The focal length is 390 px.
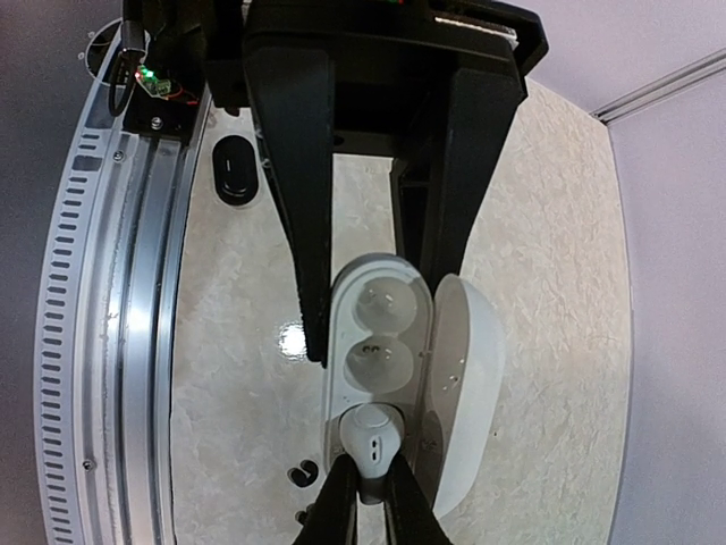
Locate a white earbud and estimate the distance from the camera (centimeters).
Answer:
(372,437), 8.2 centimeters

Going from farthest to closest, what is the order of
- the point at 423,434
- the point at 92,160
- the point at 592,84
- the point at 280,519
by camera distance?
1. the point at 592,84
2. the point at 280,519
3. the point at 92,160
4. the point at 423,434

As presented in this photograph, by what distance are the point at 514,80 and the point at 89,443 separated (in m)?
0.37

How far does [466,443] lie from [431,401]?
1.4 centimetres

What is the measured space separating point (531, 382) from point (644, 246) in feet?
1.30

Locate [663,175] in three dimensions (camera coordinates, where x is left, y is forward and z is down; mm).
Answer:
(-565, 567, -181)

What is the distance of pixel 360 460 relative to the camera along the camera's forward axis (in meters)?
0.08

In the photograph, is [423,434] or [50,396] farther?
[50,396]

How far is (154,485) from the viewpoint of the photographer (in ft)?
0.88

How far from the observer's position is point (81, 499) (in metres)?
0.23

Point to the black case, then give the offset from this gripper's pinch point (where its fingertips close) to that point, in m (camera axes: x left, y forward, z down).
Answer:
(235, 168), offset (0.115, 0.228, -0.143)

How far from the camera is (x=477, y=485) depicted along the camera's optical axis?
1.310 ft

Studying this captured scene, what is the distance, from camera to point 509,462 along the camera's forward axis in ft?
1.39

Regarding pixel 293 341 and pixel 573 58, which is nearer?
pixel 293 341

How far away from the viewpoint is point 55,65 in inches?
10.62

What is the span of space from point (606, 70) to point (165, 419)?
839 millimetres

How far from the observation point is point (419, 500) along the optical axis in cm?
6.8

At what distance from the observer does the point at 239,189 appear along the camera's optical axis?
32.3cm

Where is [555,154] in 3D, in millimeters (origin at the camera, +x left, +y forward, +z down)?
(-303, 547, -184)
